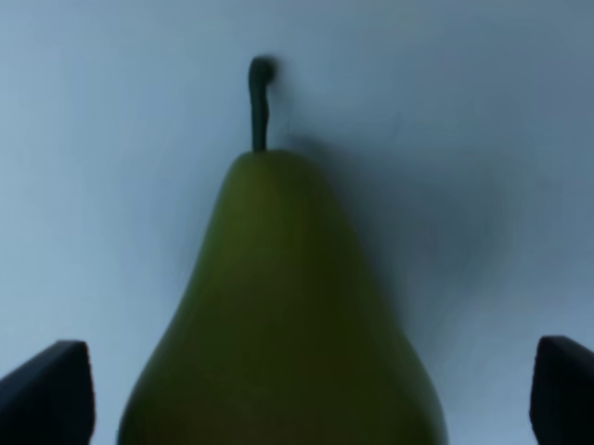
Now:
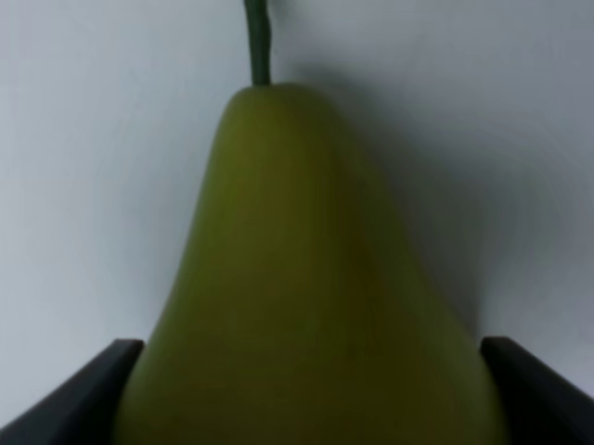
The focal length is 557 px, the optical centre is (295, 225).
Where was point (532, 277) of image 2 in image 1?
[499, 310]
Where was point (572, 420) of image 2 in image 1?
on the gripper
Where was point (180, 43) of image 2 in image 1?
[210, 118]
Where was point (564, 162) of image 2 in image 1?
[521, 214]
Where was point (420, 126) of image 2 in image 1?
[403, 184]
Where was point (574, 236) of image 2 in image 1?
[533, 276]
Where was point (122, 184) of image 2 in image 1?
[158, 229]
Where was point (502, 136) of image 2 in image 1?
[469, 193]
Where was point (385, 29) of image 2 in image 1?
[373, 108]
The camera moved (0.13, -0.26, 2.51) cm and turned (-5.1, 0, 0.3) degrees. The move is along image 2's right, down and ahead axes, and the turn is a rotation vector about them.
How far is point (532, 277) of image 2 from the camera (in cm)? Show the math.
Same point in image 1: (499, 310)
Lens distortion: small
Without the rotation = (499, 310) rotated by (5.1, 0, -0.3) degrees = (497, 259)
Parallax in x = 497 - 532 = -35 px
Pixels from centre = 497 - 295 = 202 px
Depth = (focal length * move right - pixels from centre * move ahead) / parallax = (557 * 0.13 - 202 * 2.51) / (-35) = (72.41 - 507.02) / (-35) = -434.61 / (-35) = 12.4 cm
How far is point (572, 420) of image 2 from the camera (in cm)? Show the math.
Same point in image 1: it moves with the camera, so can't triangulate
Depth ~ 9.8 cm
